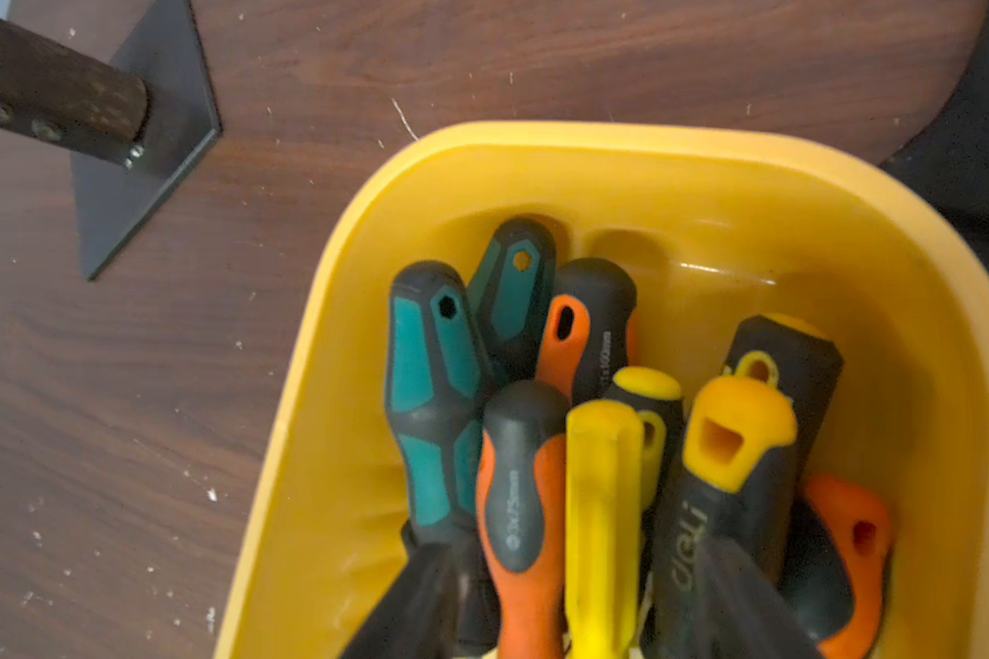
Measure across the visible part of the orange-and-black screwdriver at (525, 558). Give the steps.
True span ~ 1.9 cm
Edges: (486, 558), (564, 559)
Span in the image = sqrt((564 - 486)**2 + (559 - 558)**2) = 78 px
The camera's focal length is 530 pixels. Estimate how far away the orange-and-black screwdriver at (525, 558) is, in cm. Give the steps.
Depth = focal length * true span / span in the image = 530 * 1.9 / 78 = 12.9 cm
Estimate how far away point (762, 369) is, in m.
0.132
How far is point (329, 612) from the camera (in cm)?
16.8
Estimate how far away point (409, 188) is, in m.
0.153
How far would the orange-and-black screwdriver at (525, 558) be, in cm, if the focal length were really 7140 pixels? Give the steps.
Depth = focal length * true span / span in the image = 7140 * 1.9 / 78 = 173.9 cm
